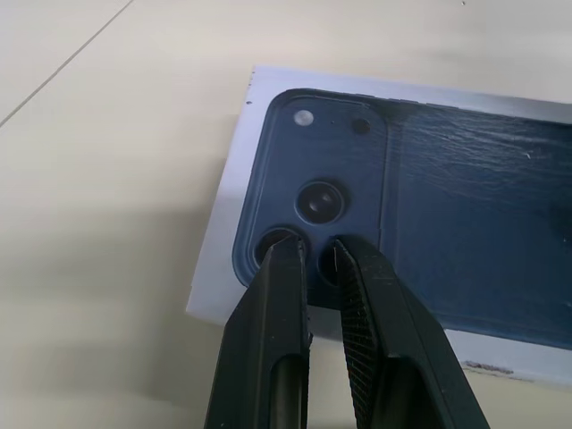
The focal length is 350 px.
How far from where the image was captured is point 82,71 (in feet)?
0.709

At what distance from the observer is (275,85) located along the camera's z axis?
12.7 cm

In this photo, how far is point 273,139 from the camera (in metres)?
0.117

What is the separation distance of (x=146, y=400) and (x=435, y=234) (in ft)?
0.348

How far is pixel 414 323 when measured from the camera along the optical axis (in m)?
0.065

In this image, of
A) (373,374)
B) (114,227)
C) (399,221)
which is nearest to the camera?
(373,374)

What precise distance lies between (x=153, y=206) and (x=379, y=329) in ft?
0.410

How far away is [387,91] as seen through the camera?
126mm

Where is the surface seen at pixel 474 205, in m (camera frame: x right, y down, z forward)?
(0.058, -0.003, 0.108)

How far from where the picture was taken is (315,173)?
11.2cm

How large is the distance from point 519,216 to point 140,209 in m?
0.146

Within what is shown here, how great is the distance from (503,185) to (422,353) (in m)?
0.077

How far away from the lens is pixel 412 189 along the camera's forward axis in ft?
0.358

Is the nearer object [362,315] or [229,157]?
[362,315]

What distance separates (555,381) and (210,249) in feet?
0.321

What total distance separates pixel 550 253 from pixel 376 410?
7.7cm

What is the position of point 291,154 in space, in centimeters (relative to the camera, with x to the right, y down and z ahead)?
(0.2, -2.0, 11.5)

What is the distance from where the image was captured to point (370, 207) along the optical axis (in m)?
0.107

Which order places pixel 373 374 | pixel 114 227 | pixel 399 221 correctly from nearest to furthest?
pixel 373 374 < pixel 399 221 < pixel 114 227

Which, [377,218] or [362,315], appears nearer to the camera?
[362,315]

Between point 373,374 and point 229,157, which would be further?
point 229,157

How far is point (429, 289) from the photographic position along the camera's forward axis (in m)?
0.099

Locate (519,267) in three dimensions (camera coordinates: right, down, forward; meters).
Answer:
(0.068, 0.015, 0.102)
